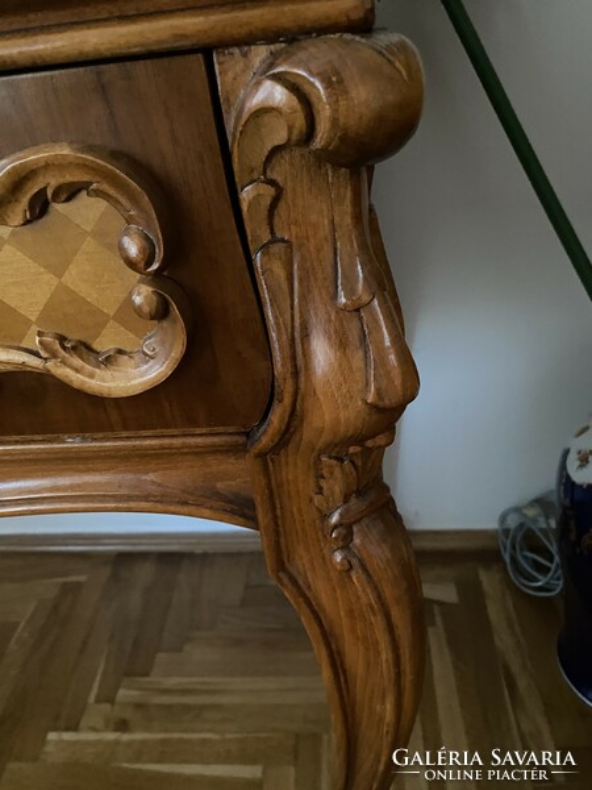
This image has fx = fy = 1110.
**Question:** Checking: how far is the white cable at (532, 547) from my camera right now? Use feet. Return JSON.
**Answer:** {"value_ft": 4.9}

**Question:** Need depth of the spot at (11, 375) from the camera. Use feet. Return JSON.
**Answer:** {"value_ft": 2.6}

**Question:** please estimate depth for the spot at (201, 377)
Use feet. Return JSON.
**Answer:** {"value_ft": 2.6}

**Question:** Need depth of the spot at (432, 403) from the camera. Use feet. Return JSON.
**Answer:** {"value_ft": 4.7}

**Question:** the camera and the spot at (487, 273) less than 2 feet apart? Return JSON.
**Answer:** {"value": false}

**Question:** what's the real distance the spot at (432, 403) to the white cable at (532, 547)
Use feet. Return JSON.
**Answer:** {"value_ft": 0.8}

